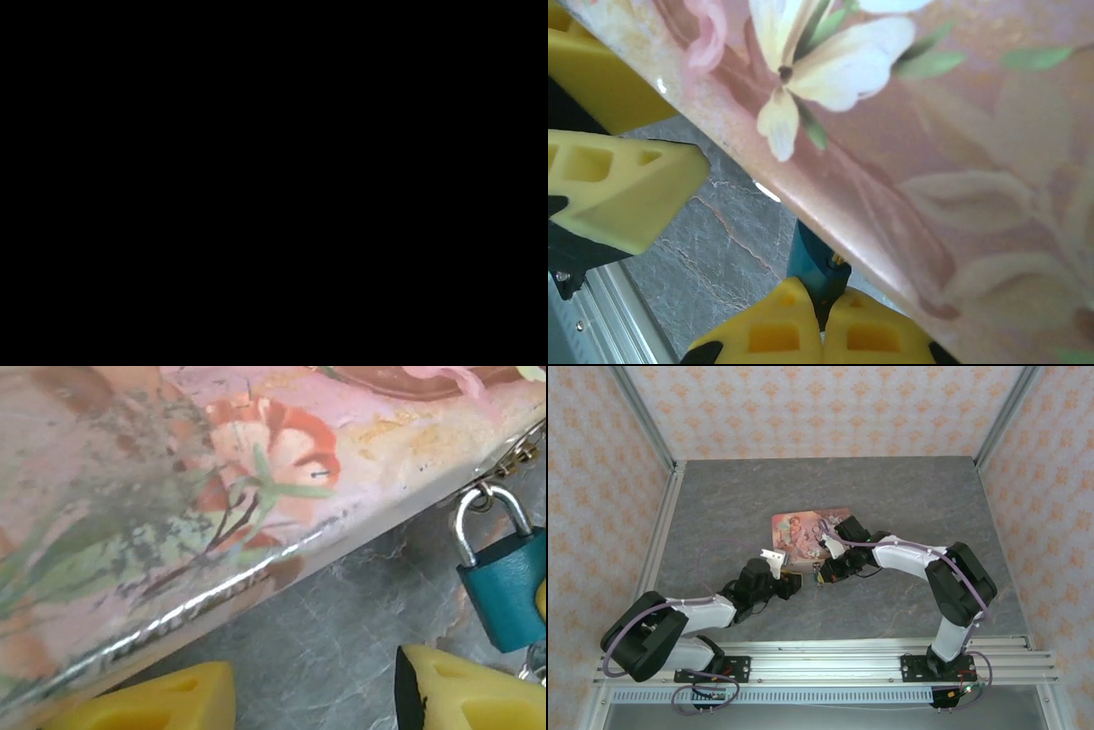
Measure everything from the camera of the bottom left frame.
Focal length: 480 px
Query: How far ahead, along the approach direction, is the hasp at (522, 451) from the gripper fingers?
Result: Something like 0.028m.
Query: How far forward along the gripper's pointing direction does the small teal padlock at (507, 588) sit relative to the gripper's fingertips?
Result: 0.029m from the fingertips.
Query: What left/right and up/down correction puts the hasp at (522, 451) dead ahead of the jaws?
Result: Shift it 0.044m right and 0.036m up.
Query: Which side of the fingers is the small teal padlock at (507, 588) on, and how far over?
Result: It's 0.048m right.
